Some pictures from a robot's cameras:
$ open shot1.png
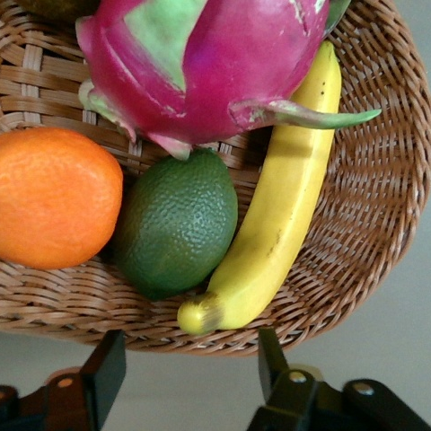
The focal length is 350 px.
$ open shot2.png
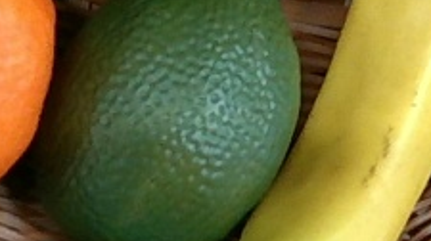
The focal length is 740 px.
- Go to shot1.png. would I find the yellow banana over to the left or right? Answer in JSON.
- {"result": "right"}
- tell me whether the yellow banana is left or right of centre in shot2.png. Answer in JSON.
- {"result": "right"}
